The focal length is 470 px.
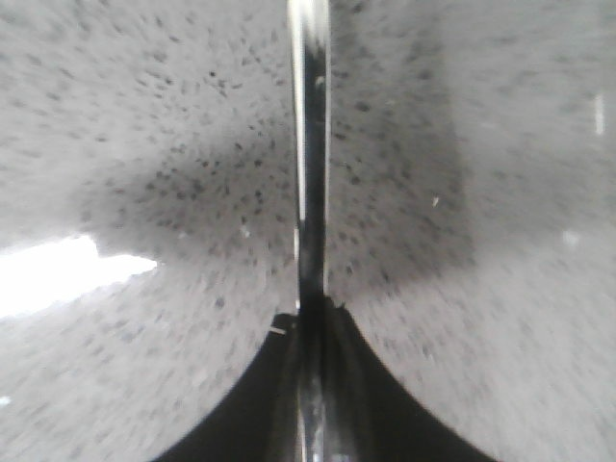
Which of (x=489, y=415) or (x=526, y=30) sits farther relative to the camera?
(x=489, y=415)

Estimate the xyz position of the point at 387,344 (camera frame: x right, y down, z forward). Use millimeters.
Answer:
(28, 42, 159)

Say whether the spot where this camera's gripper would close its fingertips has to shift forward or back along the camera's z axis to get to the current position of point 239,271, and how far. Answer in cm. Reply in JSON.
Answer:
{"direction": "forward", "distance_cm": 2.9}

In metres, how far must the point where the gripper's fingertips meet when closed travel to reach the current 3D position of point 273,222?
0.042

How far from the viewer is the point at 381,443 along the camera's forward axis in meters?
0.064

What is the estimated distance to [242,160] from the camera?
5.34 inches

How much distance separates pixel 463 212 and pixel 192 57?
0.303ft

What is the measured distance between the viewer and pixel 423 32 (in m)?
0.132

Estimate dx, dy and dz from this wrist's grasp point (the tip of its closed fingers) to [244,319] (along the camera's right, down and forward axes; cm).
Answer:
(-2.2, -0.1, 3.3)

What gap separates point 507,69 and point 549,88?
15 mm

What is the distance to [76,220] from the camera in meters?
0.134

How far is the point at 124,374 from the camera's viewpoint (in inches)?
5.87

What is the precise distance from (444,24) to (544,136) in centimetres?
4.7

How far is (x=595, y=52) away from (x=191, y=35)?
0.116 metres

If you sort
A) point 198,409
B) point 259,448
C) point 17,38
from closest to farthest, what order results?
1. point 259,448
2. point 17,38
3. point 198,409

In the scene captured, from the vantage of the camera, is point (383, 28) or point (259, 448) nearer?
point (259, 448)

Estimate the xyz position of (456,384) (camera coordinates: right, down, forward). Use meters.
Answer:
(0.053, 0.058, 0.168)

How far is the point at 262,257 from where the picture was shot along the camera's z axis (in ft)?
0.475

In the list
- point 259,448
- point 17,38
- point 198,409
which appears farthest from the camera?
point 198,409

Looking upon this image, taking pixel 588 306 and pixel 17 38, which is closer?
pixel 17 38

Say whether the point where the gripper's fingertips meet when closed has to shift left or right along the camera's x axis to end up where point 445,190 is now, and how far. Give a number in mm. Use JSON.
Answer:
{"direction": "right", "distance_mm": 40}

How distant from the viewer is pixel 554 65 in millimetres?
140

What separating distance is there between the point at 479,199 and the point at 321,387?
0.259ft

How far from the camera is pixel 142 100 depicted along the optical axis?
0.127 m

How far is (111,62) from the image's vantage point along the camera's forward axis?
123mm

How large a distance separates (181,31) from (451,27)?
7.3 centimetres

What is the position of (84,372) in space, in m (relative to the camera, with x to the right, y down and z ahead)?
(-0.068, 0.047, 0.147)
